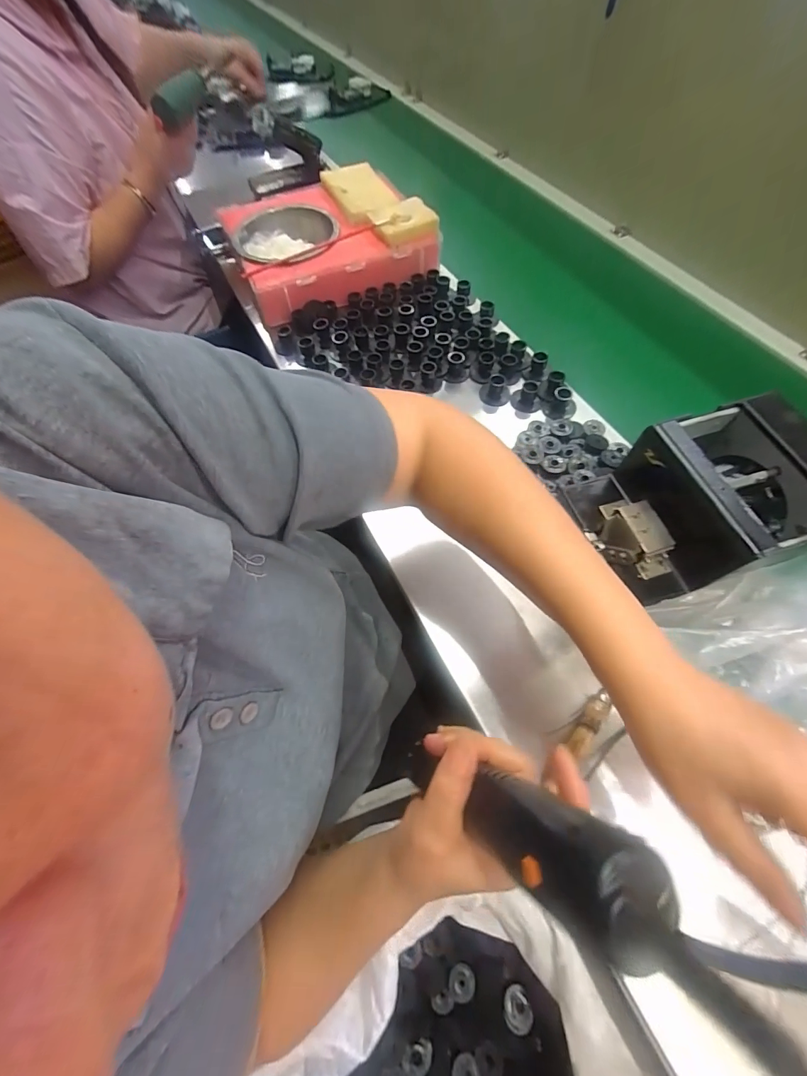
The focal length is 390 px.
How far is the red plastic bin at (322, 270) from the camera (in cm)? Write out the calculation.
Opposite edges: (242, 277), (431, 210)
Actual size ≈ 31.5 cm
Size in pixels = √((431 − 242)² + (277 − 210)²) = 201 px
Distance = focal length × actual size ÷ size in pixels = 390 × 31.5 ÷ 201 = 61.1 cm
